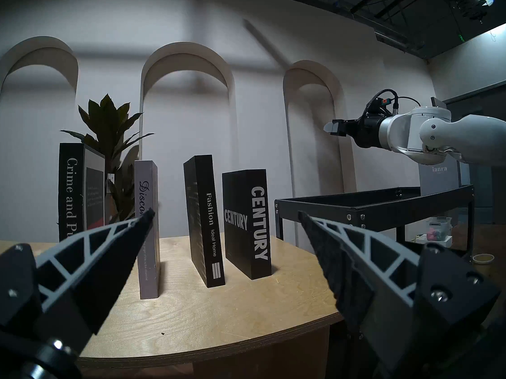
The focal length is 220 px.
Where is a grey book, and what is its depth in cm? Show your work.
Position in the image: (144, 168)
Edges: (145, 160), (149, 298)
Size in the image = sqrt((149 - 145)^2 + (298 - 160)^2) = 138 px
Actual size ≈ 23.8 cm
Depth = focal length * actual size / size in the image = 220 * 23.8 / 138 = 37.9 cm
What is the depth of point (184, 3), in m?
1.903
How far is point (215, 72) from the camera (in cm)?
210.0
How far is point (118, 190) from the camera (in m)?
1.438
